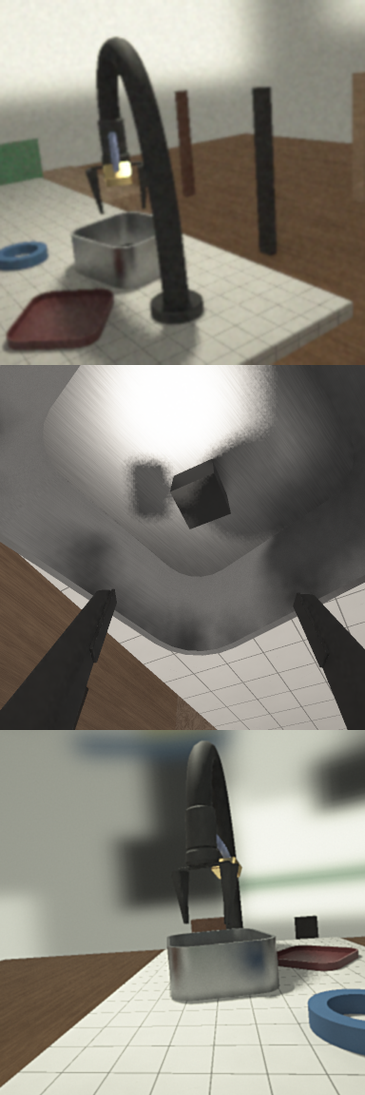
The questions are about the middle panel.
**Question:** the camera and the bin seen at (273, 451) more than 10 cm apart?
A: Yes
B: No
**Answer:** A

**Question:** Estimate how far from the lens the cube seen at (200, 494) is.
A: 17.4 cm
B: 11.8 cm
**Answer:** A

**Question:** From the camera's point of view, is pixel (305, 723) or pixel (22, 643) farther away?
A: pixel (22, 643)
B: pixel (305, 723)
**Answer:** A

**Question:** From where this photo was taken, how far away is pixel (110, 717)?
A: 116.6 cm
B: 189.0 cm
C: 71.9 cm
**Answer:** B

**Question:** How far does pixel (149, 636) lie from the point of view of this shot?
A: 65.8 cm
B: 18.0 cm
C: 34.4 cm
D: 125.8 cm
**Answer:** B

